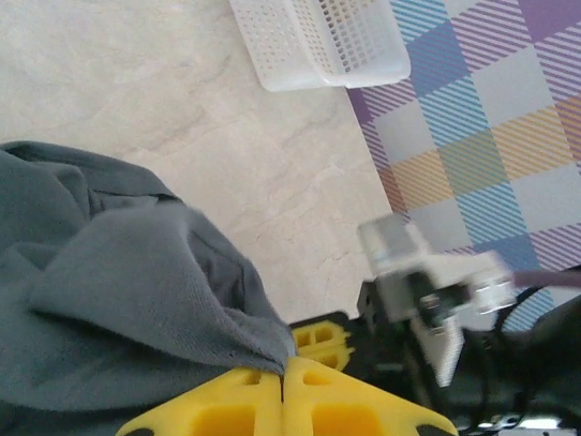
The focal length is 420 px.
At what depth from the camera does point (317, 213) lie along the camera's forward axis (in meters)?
0.55

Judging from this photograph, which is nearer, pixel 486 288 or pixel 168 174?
pixel 486 288

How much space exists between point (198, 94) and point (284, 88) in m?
0.12

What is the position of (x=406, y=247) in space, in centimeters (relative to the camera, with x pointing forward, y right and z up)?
(19.6, 5.4, -1.4)

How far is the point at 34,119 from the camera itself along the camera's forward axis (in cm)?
32.3

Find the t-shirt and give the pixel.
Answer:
[82,285]

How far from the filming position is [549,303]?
66.8 centimetres

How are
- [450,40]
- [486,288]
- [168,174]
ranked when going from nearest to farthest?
1. [486,288]
2. [168,174]
3. [450,40]

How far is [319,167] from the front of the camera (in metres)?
0.58

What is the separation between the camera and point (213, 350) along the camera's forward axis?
9.5 centimetres

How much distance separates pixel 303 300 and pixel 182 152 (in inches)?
8.52

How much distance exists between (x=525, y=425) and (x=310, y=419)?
224mm

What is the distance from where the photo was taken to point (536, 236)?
0.65 metres

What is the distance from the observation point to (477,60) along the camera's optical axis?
63.2 cm

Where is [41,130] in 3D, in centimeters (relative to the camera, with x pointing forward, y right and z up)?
(32.4, -19.6, 6.9)

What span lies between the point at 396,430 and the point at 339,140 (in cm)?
59.2

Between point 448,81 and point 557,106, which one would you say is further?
point 448,81

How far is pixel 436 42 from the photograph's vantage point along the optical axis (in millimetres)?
658
